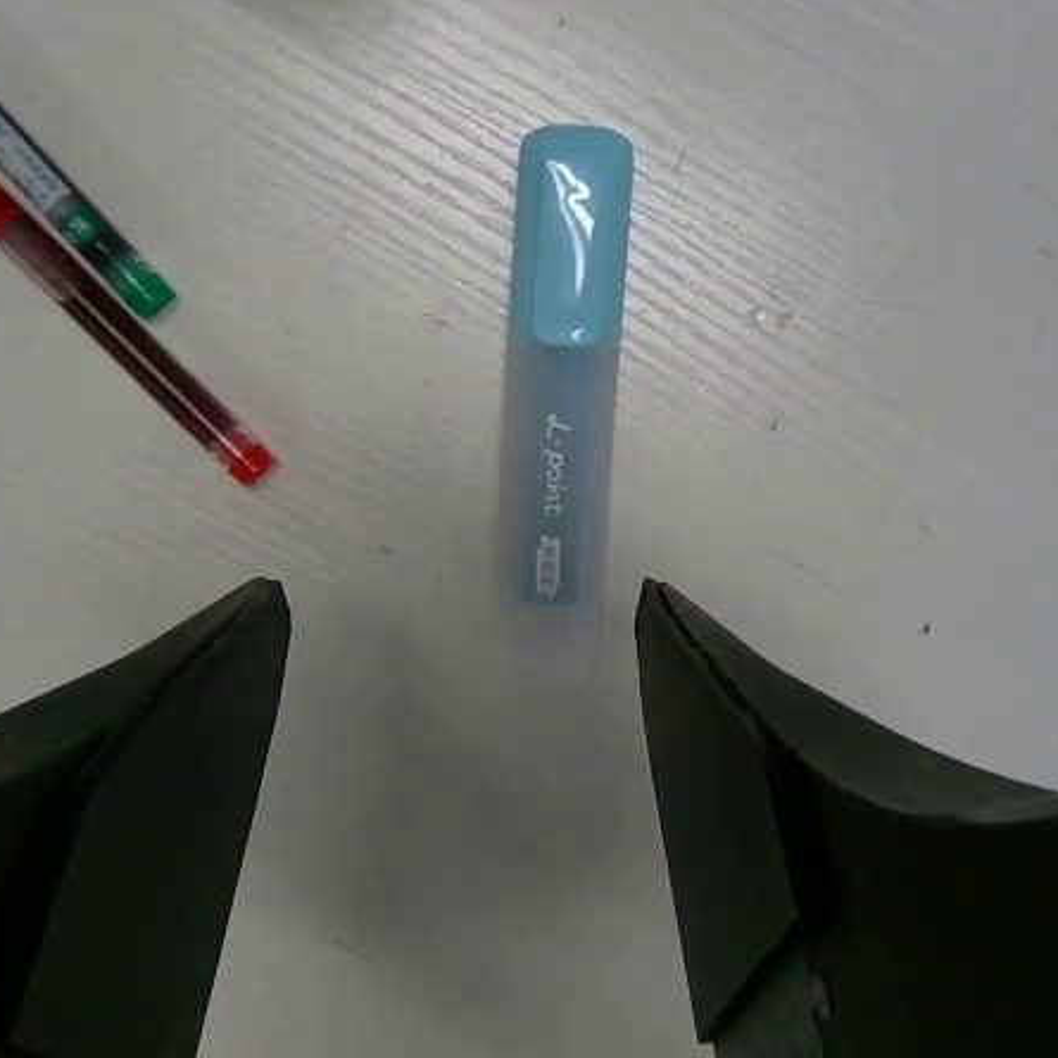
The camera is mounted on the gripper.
the light-blue marker located at 571,369 max extent (cm): 10.6
the light-blue marker located at 571,369 width (real) (cm): 2.4
depth reading for the light-blue marker located at 571,369 (cm): 19.2
